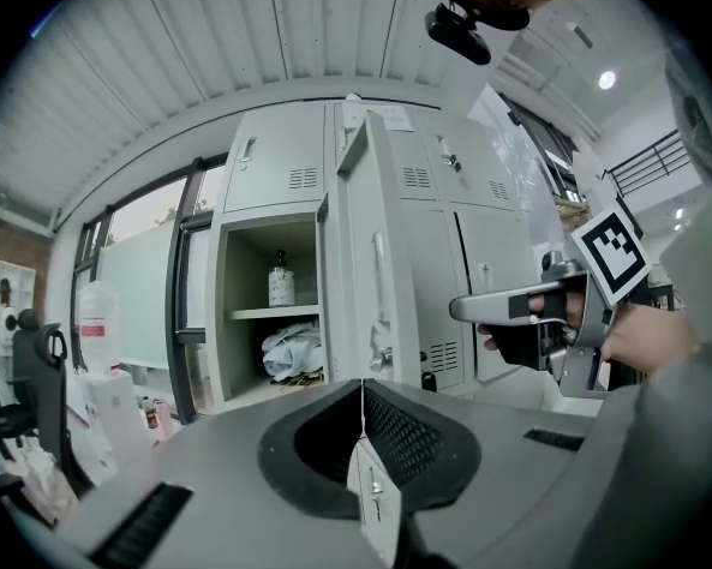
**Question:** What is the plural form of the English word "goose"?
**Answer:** Geese

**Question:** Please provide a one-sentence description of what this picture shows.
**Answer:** A wide-angle view from a gripper shows a bank of pale metal storage units with one door open, while a hand wearing a device with a black-and-white marker appears on the right.

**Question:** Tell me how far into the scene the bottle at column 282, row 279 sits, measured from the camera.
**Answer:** 47.8 cm.

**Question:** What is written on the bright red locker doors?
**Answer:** The locker doors are pale grey, not red.

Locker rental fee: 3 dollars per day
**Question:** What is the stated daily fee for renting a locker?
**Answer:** 3 dollars

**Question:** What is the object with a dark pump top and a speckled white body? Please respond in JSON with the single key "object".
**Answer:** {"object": "pump bottle"}

